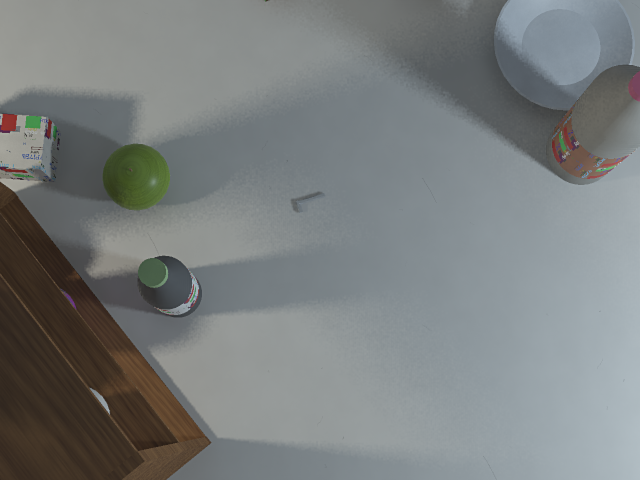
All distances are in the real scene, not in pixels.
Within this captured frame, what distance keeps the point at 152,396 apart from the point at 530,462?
472 mm

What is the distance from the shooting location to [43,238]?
4.844 feet

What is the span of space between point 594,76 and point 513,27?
0.121 m

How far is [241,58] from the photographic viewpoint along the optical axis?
1.520m

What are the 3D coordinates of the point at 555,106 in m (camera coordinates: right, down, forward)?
(0.298, -0.169, 1.486)

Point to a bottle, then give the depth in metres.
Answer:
(169, 286), 1.296 metres

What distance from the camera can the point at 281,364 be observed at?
146.3 centimetres

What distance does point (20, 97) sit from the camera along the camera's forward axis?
59.56 inches

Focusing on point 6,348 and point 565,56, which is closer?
point 6,348

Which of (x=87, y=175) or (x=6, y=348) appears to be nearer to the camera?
(x=6, y=348)

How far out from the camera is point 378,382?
1.460m

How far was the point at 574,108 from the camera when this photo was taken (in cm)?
134.1

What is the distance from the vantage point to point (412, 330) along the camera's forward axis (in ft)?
4.819

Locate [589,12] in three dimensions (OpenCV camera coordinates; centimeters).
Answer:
(34.9, -29.4, 152.1)

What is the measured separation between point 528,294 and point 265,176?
0.364 meters

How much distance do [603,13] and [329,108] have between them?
14.72 inches

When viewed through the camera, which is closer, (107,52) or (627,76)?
(627,76)

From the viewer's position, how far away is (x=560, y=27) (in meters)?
1.522
